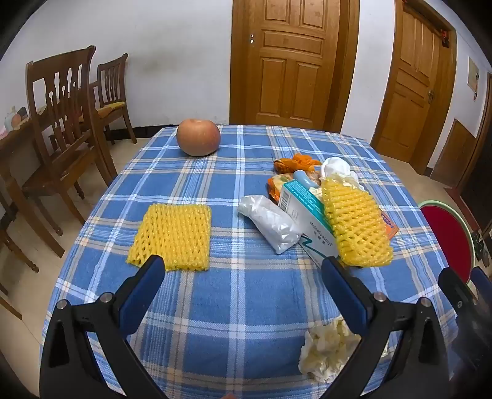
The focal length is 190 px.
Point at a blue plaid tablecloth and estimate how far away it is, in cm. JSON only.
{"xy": [240, 307], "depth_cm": 14.4}
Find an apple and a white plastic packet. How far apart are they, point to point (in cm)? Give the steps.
Apple: pixel (198, 137), depth ~ 28.5 cm
White plastic packet: pixel (271, 222), depth ~ 17.8 cm
Difference across the image ~ 15.9 cm
Depth difference = 28.5 - 17.8 = 10.7 cm
Total distance = sqrt(difference across the image**2 + depth difference**2) = sqrt(15.9**2 + 10.7**2) = 19.2 cm
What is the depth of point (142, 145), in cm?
158.2
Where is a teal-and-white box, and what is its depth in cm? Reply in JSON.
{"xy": [304, 215], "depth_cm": 17.1}
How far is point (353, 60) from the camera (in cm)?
97.7
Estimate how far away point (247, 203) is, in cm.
20.3
